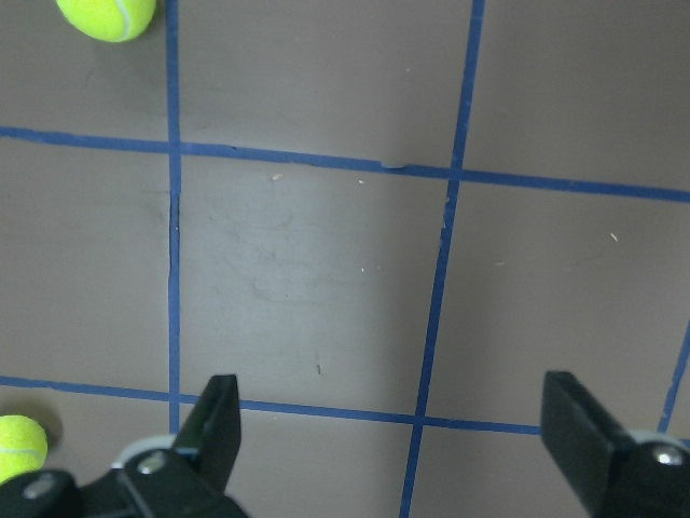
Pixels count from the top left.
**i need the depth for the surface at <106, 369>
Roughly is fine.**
480 mm

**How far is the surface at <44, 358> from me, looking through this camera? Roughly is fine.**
478 mm

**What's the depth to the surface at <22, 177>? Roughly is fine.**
432 mm

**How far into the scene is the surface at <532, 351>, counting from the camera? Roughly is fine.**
472 mm

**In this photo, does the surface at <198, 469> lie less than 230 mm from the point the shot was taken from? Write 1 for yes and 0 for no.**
1

